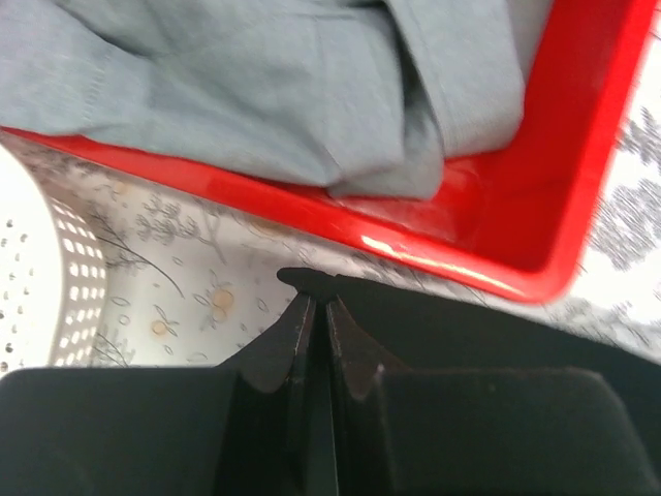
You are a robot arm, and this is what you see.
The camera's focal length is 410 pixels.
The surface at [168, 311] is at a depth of 24.6 centimeters.
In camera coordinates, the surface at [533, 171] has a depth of 20.2 centimeters.
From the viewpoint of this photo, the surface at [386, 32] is 19.1 centimeters away.
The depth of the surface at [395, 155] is 19.3 centimeters.
